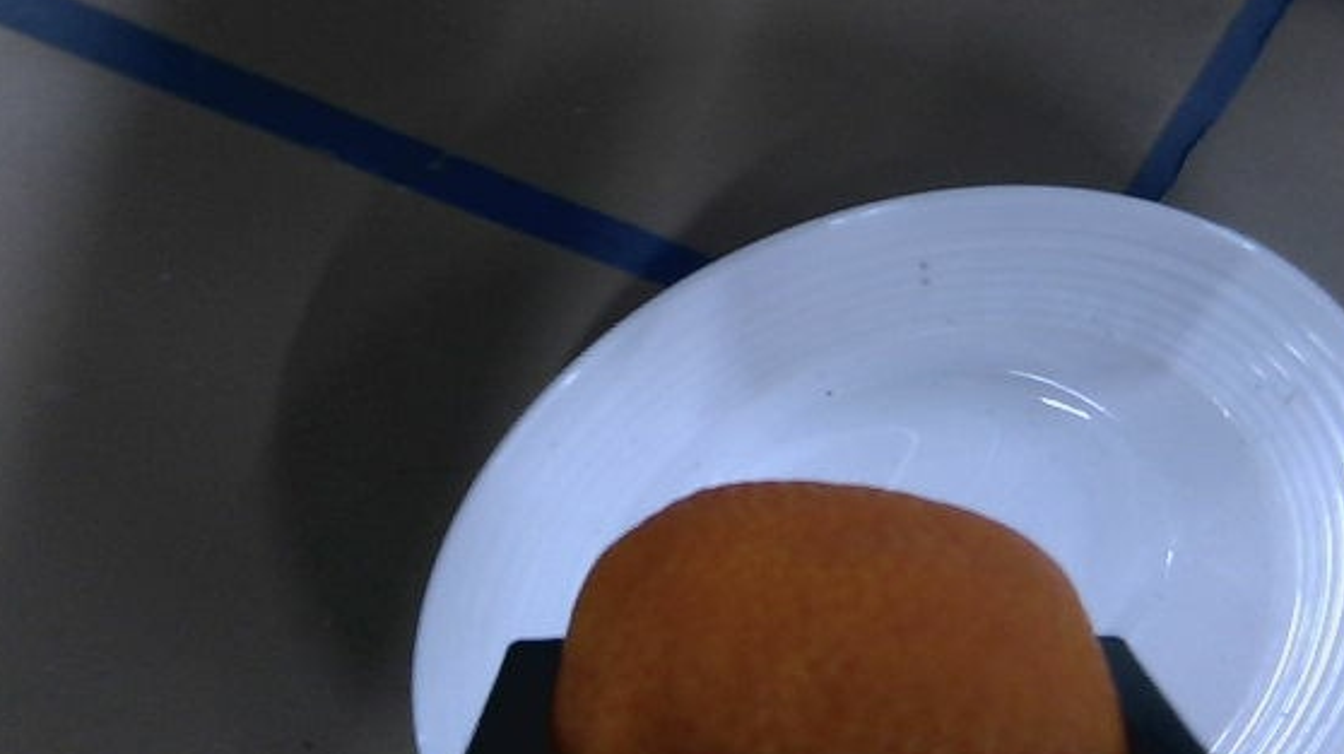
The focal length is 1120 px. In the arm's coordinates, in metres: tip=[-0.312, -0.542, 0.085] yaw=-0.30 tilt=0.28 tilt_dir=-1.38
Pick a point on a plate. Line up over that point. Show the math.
Plate: pixel (1097, 372)
Where the gripper would land: (732, 443)
Gap right in the picture ≈ 0.078 m
Gap up in the picture ≈ 0.008 m
Picture right, in the arm's axes = (cos(yaw), sin(yaw)) = (cos(-0.30), sin(-0.30)) = (0.955, -0.296)
Picture up, in the arm's axes = (-sin(yaw), cos(yaw)) = (0.296, 0.955)
Move = gap right · picture right + gap up · picture up = 0.078 · (0.955, -0.296) + 0.008 · (0.296, 0.955) = (0.077, -0.015) m
New position = tip + move = (-0.312, -0.542) + (0.077, -0.015) = (-0.235, -0.557) m
Distance to move = √(0.077² + (-0.015)²) = 0.078 m
Lined up to begin with (within 0.02 m)? 0.078 ≥ 0.02, so no
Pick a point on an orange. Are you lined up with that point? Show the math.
Orange: pixel (841, 675)
Where the gripper would land: (732, 443)
Gap right in the picture ≈ -0.001 m
Gap up in the picture ≈ 0.021 m (measured parallel to the ground, though from here the point appears below the landing spot)
Picture right, in the arm's axes = (cos(yaw), sin(yaw)) = (cos(-0.30), sin(-0.30)) = (0.955, -0.296)
Picture up, in the arm's axes = (-sin(yaw), cos(yaw)) = (0.296, 0.955)
Move = gap right · picture right + gap up · picture up = -0.001 · (0.955, -0.296) + 0.021 · (0.296, 0.955) = (0.005, 0.020) m
New position = tip + move = (-0.312, -0.542) + (0.005, 0.020) = (-0.307, -0.522) m
Distance to move = √(0.005² + 0.020²) = 0.021 m
Lined up (within 0.02 m)? 0.021 ≥ 0.02, so no
